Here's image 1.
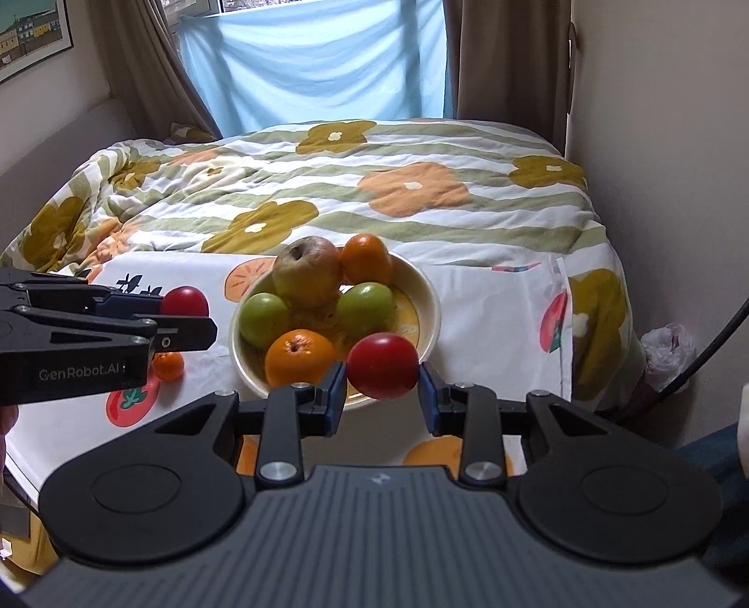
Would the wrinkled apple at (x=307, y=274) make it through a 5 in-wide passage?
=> yes
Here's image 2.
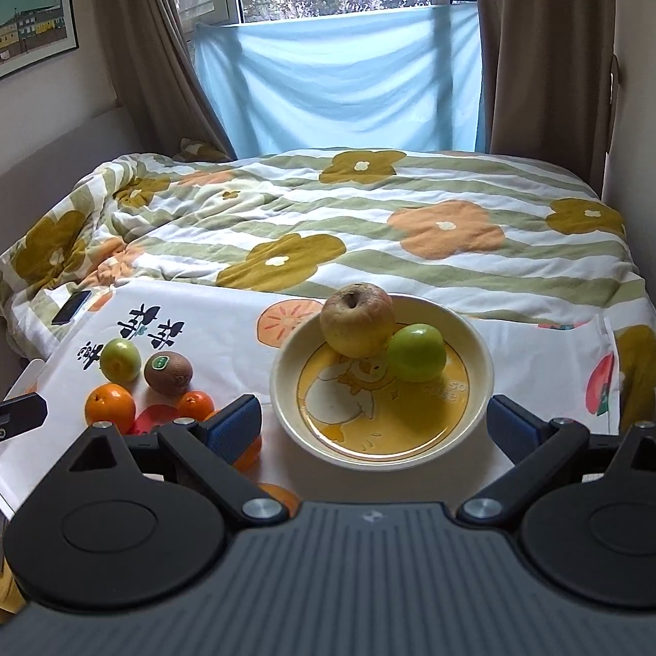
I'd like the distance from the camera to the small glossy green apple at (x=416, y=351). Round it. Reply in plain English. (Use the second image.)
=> About 13 in.
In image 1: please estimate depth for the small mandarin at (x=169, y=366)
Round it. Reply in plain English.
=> It's roughly 12 in from the lens.
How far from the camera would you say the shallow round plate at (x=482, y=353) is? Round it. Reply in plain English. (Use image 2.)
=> It's 13 in away.
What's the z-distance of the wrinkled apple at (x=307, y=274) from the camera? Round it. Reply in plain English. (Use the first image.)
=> It's about 13 in away.
